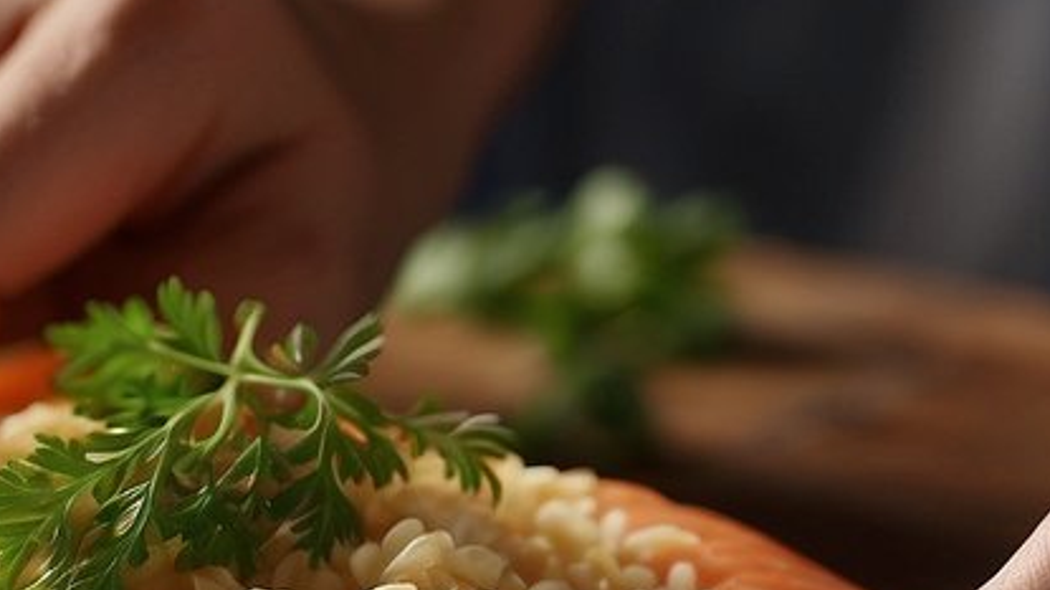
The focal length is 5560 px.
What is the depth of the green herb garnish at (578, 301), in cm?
83.3
